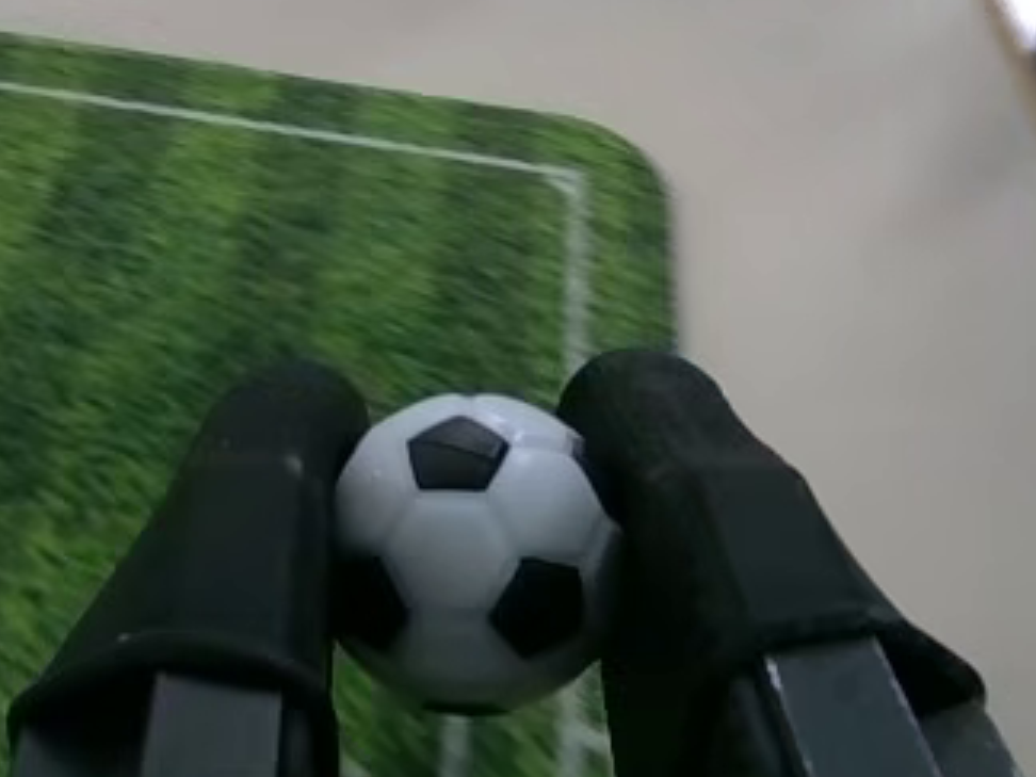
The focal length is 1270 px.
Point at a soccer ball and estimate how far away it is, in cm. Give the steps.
Pixel: (471, 548)
Endpoints: (478, 394), (478, 711)
Apparent span = 711 - 394 = 317 px
Actual span ≈ 2.1 cm
Distance = focal length * actual span / apparent span = 1270 * 2.1 / 317 = 8.4 cm
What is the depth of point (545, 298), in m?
0.17
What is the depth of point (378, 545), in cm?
8.2
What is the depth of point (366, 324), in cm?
16.7
